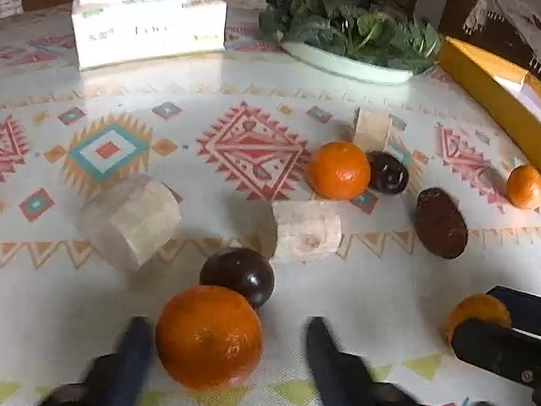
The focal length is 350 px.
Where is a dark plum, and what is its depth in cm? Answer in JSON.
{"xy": [237, 276], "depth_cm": 12.9}
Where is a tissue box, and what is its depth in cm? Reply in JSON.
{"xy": [148, 20], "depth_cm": 25.7}
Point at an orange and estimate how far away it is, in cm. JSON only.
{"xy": [208, 345], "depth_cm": 10.4}
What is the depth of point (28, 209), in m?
0.170
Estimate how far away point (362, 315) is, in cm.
14.7
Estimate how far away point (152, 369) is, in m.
0.126
